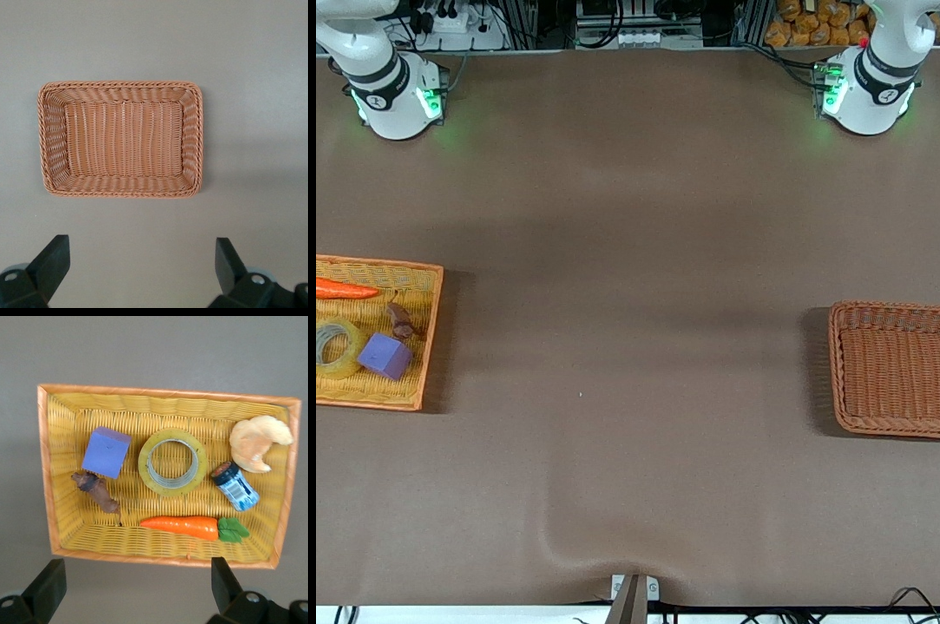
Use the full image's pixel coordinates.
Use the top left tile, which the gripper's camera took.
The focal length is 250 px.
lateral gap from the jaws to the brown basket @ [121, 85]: Left: 7 cm
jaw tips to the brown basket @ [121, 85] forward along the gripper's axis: 37 cm
